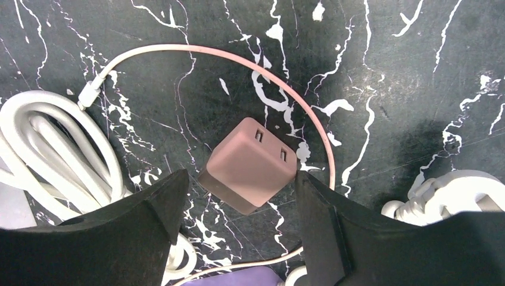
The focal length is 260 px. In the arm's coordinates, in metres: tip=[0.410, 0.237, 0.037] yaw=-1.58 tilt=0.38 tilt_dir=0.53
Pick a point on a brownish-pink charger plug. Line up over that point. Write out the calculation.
Brownish-pink charger plug: pixel (249, 169)
Going straight down, the gripper lands at: (239, 176)
Gap right in the image ≈ 0.008 m
Gap up in the image ≈ 0.012 m
Image right, in the arm's axes = (cos(yaw), sin(yaw)) = (cos(-1.58), sin(-1.58)) = (-0.009, -1.000)
Image up, in the arm's axes = (-sin(yaw), cos(yaw)) = (1.000, -0.009)
Move = gap right × image right + gap up × image up = 0.008 × (-0.009, -1.000) + 0.012 × (1.000, -0.009) = (0.012, -0.008) m
Goal = tip + move = (0.410, 0.237) + (0.012, -0.008) = (0.422, 0.229) m
Distance to move = √(0.012² + (-0.008)²) = 0.014 m
Lined up to begin with (within 0.02 m)? 0.014 < 0.02, so yes
